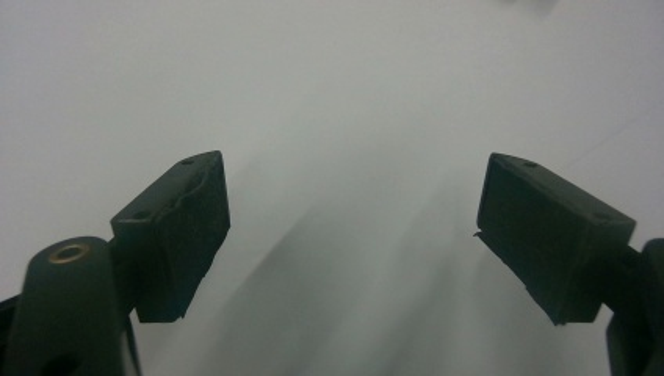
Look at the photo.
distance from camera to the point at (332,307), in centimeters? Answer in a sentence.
The camera sees the point at (332,307) at a depth of 10.6 cm.

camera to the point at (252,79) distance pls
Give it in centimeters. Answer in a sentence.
Along the camera's viewing axis, the point at (252,79) is 16.0 cm out.

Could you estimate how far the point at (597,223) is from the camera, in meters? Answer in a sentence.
The point at (597,223) is at a depth of 0.065 m.

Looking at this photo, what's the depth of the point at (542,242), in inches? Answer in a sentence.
The distance between the lens and the point at (542,242) is 3.0 in.

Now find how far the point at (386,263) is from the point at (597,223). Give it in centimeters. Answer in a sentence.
The straight-line distance between the point at (597,223) and the point at (386,263) is 6.1 cm.

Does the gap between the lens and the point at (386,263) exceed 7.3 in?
No.

